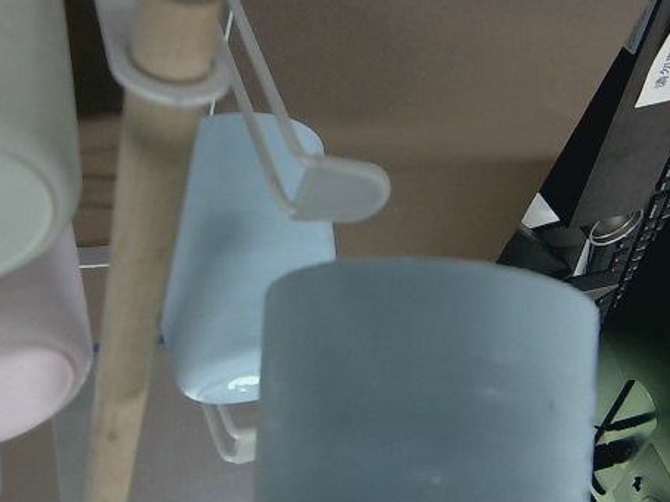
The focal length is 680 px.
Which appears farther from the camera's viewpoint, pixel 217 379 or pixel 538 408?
pixel 217 379

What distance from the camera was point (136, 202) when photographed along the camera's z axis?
0.427ft

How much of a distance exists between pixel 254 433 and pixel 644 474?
1.568 feet

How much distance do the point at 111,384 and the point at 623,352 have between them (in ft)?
1.732

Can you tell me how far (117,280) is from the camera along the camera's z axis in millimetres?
146

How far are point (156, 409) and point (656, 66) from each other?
17.31 inches

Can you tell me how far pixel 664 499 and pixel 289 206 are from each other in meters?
0.551

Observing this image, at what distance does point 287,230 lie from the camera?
0.705 ft

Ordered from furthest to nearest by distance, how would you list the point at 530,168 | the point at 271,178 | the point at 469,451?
the point at 530,168
the point at 271,178
the point at 469,451

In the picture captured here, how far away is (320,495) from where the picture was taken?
9.7 cm

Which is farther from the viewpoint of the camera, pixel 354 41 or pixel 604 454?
pixel 604 454

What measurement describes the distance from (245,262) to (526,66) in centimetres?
24.6

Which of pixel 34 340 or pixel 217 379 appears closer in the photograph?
pixel 34 340

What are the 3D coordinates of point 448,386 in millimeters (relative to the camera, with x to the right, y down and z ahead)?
(16, 19, 96)

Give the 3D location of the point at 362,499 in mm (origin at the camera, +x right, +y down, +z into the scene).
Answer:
(4, 34, 93)

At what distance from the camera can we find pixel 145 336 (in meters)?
0.159

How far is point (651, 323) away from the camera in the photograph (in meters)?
0.546

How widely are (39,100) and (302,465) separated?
0.089 meters

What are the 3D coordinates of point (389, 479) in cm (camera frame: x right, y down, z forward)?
(0.7, 3.1, 9.2)

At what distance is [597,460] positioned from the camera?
67.4cm

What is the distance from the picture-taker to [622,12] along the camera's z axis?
14.78 inches

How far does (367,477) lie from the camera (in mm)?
94

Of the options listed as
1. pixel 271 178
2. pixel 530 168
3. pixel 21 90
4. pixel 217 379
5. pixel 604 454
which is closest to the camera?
pixel 21 90
